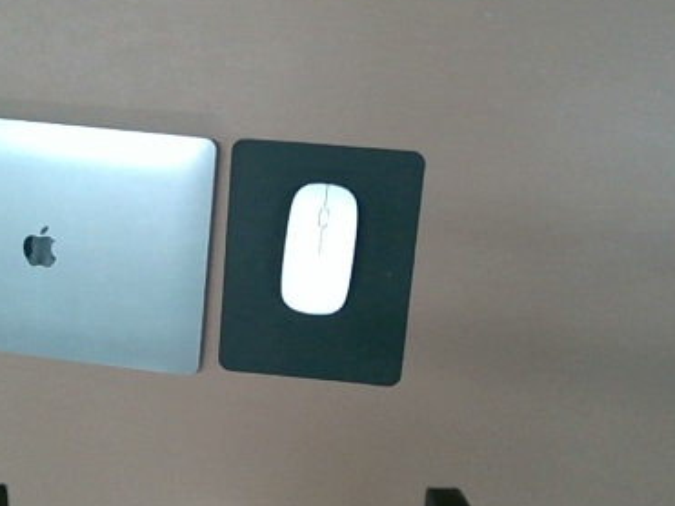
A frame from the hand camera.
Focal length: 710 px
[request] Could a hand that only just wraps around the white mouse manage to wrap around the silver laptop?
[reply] no
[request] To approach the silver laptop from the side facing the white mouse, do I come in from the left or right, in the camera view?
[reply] right
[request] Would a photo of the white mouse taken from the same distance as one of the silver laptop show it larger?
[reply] no
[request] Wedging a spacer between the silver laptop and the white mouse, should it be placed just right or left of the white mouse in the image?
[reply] left
